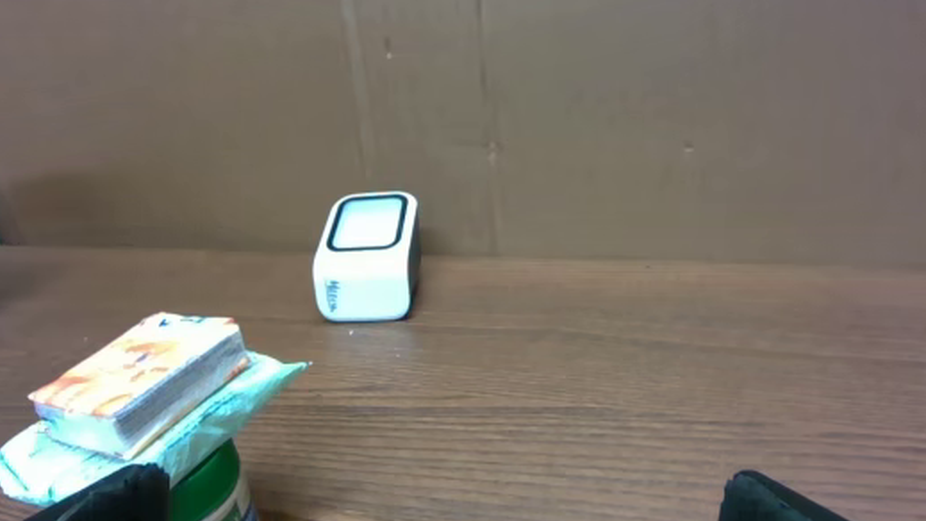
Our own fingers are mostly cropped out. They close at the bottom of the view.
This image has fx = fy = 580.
**Question:** How much farther forward along the approach axis is the teal packet than the fingertips, in meters? Just the number.
**Answer:** 0.105

**Question:** For alignment with the teal packet, is a left correction of the hand required? Return a boolean.
**Answer:** True

